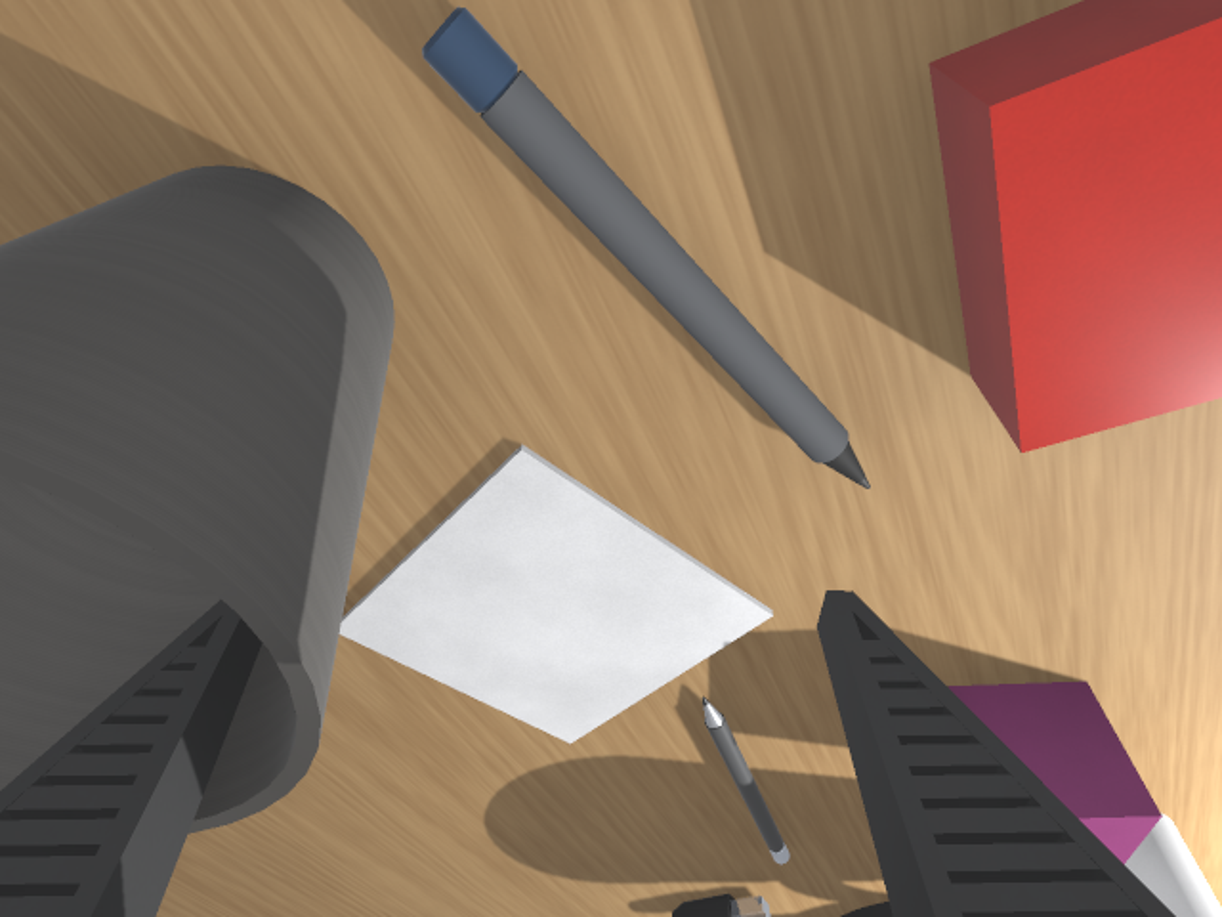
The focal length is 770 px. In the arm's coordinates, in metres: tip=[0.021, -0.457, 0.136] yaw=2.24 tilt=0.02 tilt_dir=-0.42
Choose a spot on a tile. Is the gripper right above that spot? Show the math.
Tile: pixel (550, 602)
Going straight down, the gripper lands at: (562, 393)
Error right in the picture: about -0.006 m
Error up in the picture: about -0.073 m
Picture right, in the arm's axes = (cos(yaw), sin(yaw)) = (cos(2.24), sin(2.24)) = (-0.620, 0.784)
Picture up, in the arm's axes = (-sin(yaw), cos(yaw)) = (-0.784, -0.620)
Move = error right * picture right + error up * picture up = -0.006 * (-0.620, 0.784) + (-0.073) * (-0.784, -0.620) = (0.061, 0.041) m
Goal = tip + move = (0.021, -0.457) + (0.061, 0.041) = (0.082, -0.416) m
Length of the move = sqrt(0.061^2 + 0.041^2) = 0.073 m
Lined up (within 0.02 m)? 0.073 >= 0.02, so no
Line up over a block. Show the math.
Block: pixel (1089, 213)
Going straight down, the gripper lands at: (562, 393)
Error right in the picture: about 0.090 m
Error up in the picture: about 0.056 m
Picture right, in the arm's axes = (cos(yaw), sin(yaw)) = (cos(2.24), sin(2.24)) = (-0.620, 0.784)
Picture up, in the arm's axes = (-sin(yaw), cos(yaw)) = (-0.784, -0.620)
Move = error right * picture right + error up * picture up = 0.090 * (-0.620, 0.784) + 0.056 * (-0.784, -0.620) = (-0.100, 0.036) m
Goal = tip + move = (0.021, -0.457) + (-0.100, 0.036) = (-0.079, -0.421) m
Length of the move = sqrt((-0.100)^2 + 0.036^2) = 0.106 m
Lined up already (within 0.02 m)? 0.106 >= 0.02, so no
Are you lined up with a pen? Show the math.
Pen: pixel (632, 234)
Going straight down, the gripper lands at: (562, 393)
Error right in the picture: about 0.016 m
Error up in the picture: about 0.044 m
Picture right, in the arm's axes = (cos(yaw), sin(yaw)) = (cos(2.24), sin(2.24)) = (-0.620, 0.784)
Picture up, in the arm's axes = (-sin(yaw), cos(yaw)) = (-0.784, -0.620)
Move = error right * picture right + error up * picture up = 0.016 * (-0.620, 0.784) + 0.044 * (-0.784, -0.620) = (-0.044, -0.015) m
Goal = tip + move = (0.021, -0.457) + (-0.044, -0.015) = (-0.023, -0.472) m
Length of the move = sqrt((-0.044)^2 + (-0.015)^2) = 0.046 m
Lined up (within 0.02 m)? 0.046 >= 0.02, so no
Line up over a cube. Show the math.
Cube: pixel (1070, 755)
Going straight down, the gripper lands at: (562, 393)
Error right in the picture: about 0.154 m
Error up in the picture: about -0.114 m
Picture right, in the arm's axes = (cos(yaw), sin(yaw)) = (cos(2.24), sin(2.24)) = (-0.620, 0.784)
Picture up, in the arm's axes = (-sin(yaw), cos(yaw)) = (-0.784, -0.620)
Move = error right * picture right + error up * picture up = 0.154 * (-0.620, 0.784) + (-0.114) * (-0.784, -0.620) = (-0.006, 0.191) m
Goal = tip + move = (0.021, -0.457) + (-0.006, 0.191) = (0.015, -0.266) m
Length of the move = sqrt((-0.006)^2 + 0.191^2) = 0.191 m
Lined up already (within 0.02 m)? 0.191 >= 0.02, so no
